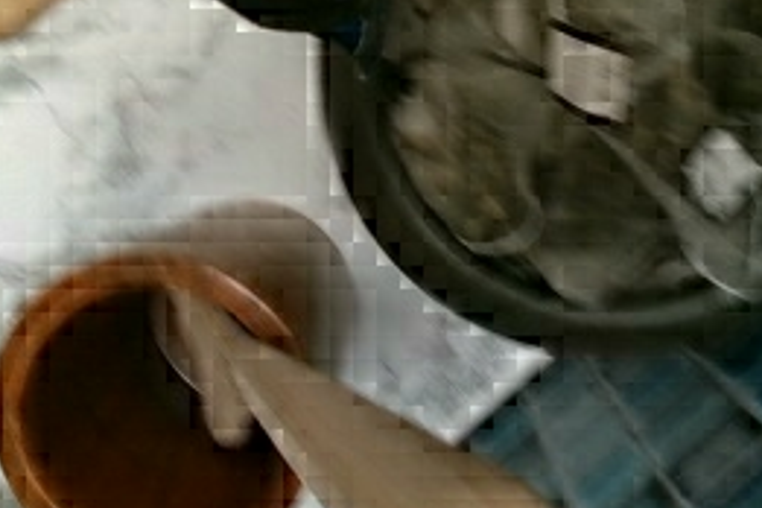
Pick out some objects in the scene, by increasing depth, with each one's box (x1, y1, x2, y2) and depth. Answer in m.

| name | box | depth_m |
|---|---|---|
| used tea bag | [619, 61, 718, 181] | 0.230 |
| used tea bag | [394, 61, 558, 254] | 0.236 |
| used tea bag | [528, 114, 677, 307] | 0.239 |

